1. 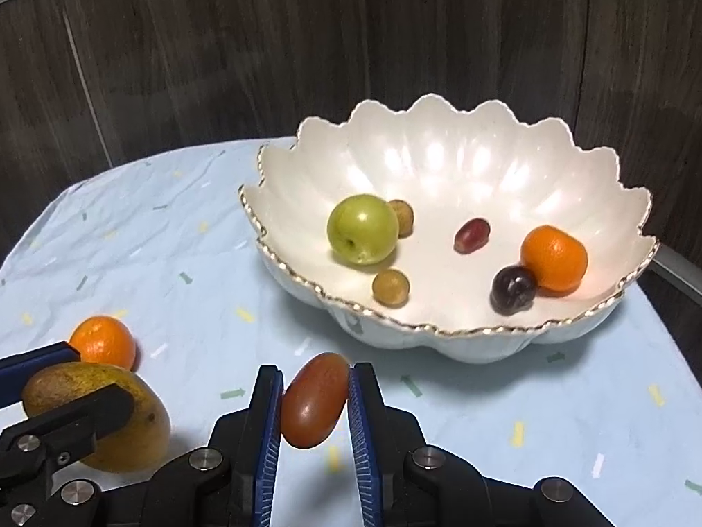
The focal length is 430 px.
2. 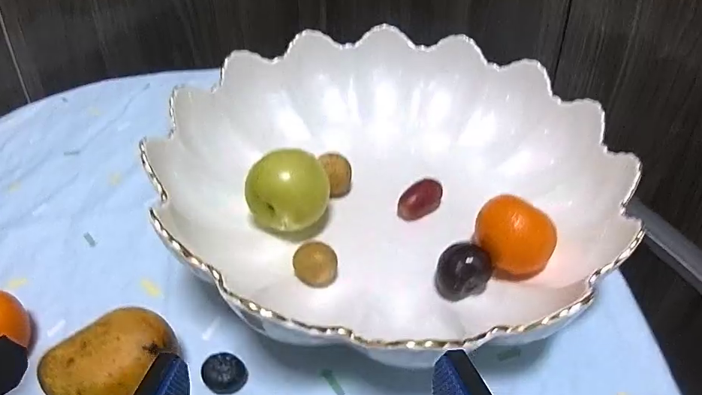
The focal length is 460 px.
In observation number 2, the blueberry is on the left.
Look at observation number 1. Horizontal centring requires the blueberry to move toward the left.
